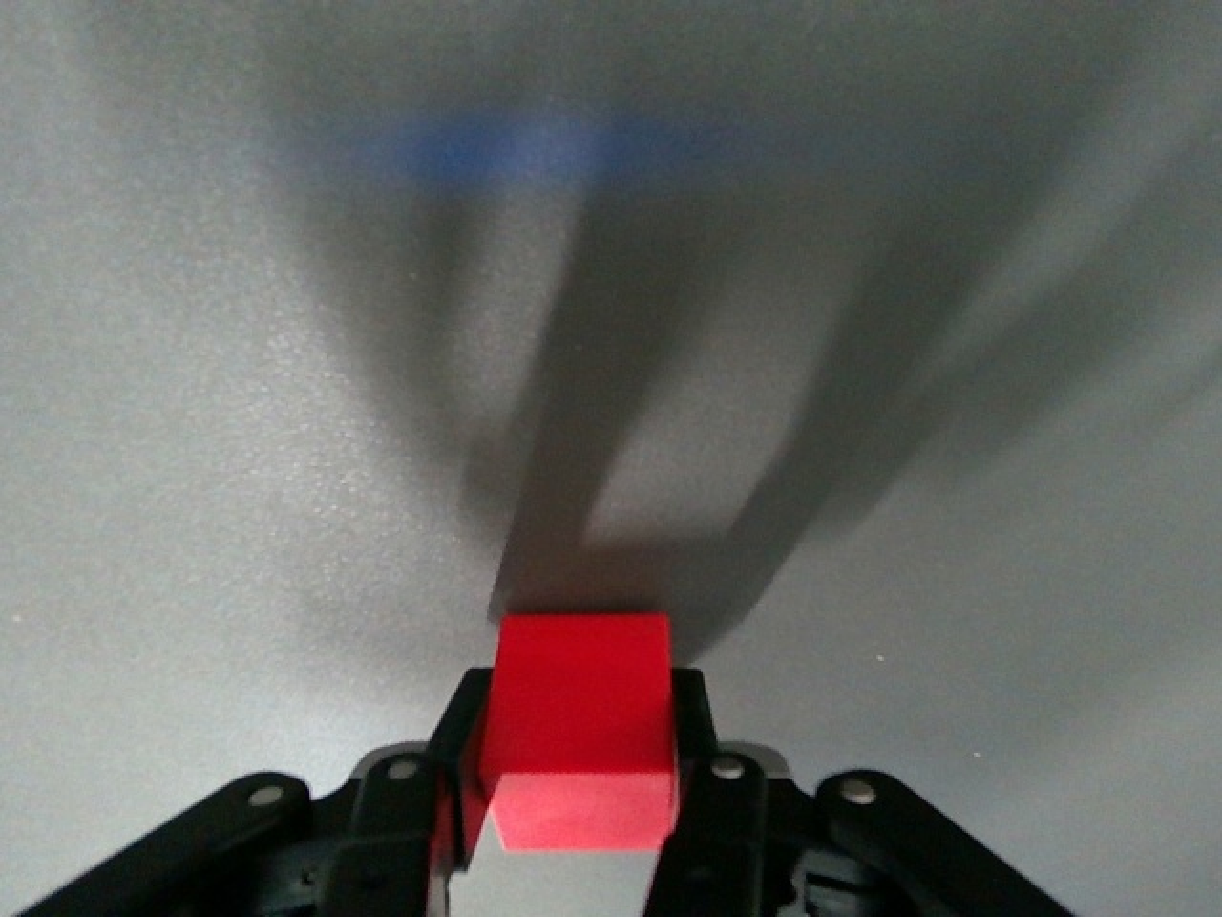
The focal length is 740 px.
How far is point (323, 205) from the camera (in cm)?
10.0
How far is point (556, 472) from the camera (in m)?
0.133
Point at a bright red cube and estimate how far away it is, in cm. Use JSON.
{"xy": [581, 728], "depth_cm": 13.2}
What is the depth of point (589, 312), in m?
0.112
